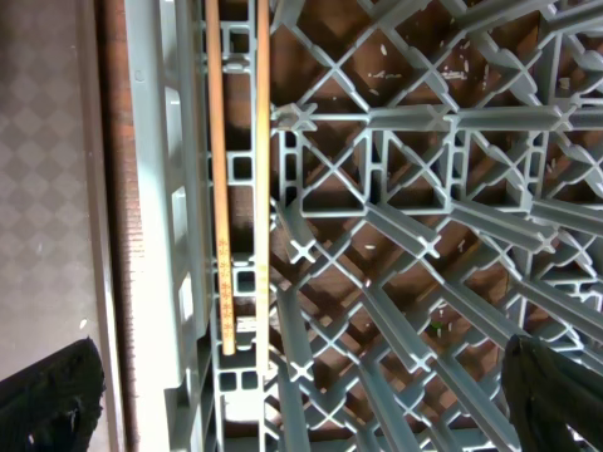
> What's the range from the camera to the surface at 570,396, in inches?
Maybe 2.8 in.
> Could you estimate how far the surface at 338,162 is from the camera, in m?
Approximately 0.230 m.
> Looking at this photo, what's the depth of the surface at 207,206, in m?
About 0.221 m.
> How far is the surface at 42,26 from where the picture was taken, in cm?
Approximately 21.0 cm.
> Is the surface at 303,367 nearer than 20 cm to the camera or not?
Yes
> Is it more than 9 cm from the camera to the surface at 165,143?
Yes
